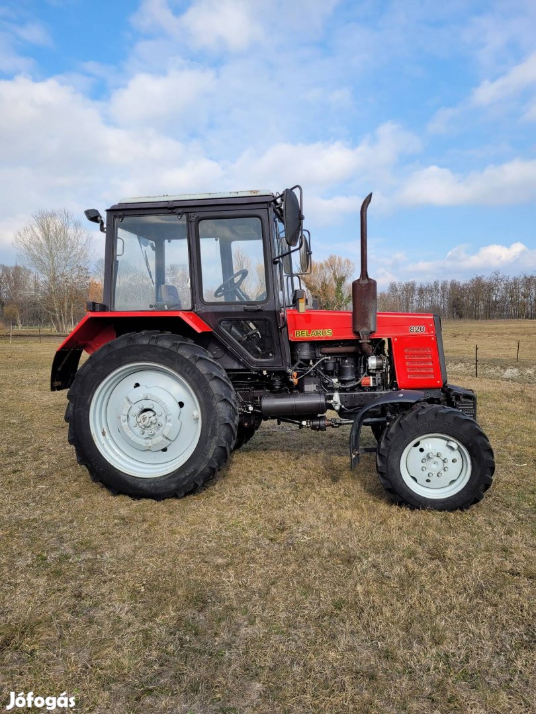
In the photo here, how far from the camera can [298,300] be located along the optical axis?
406cm

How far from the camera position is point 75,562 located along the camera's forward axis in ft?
8.91

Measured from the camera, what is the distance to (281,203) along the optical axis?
383cm

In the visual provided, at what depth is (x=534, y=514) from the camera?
332cm

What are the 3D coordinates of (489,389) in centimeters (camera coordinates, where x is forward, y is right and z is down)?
(920, 454, 66)

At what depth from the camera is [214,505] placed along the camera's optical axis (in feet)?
11.6

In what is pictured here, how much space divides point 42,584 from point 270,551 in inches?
51.7

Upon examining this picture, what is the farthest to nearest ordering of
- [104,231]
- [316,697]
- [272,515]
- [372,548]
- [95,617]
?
[104,231], [272,515], [372,548], [95,617], [316,697]

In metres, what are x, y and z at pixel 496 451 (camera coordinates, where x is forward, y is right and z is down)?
(4.90, 2.50, 1.03)

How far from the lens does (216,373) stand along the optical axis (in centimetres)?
360

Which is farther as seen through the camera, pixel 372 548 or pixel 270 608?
pixel 372 548

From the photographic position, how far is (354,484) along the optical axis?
12.9 ft

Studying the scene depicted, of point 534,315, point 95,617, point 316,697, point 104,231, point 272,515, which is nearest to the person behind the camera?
point 316,697

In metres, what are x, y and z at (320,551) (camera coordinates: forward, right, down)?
(2.81, 0.33, 1.22)

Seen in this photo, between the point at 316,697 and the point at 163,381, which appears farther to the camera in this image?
the point at 163,381

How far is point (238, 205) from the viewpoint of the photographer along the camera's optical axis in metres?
3.79

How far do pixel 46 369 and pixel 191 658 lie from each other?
44.9 ft

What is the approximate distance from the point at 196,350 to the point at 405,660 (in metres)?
2.49

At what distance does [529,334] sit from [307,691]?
30.5 m

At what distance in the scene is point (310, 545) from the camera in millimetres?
2891

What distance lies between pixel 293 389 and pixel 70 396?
6.42 ft

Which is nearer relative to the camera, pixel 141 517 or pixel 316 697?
pixel 316 697

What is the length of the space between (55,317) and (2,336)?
25.7ft
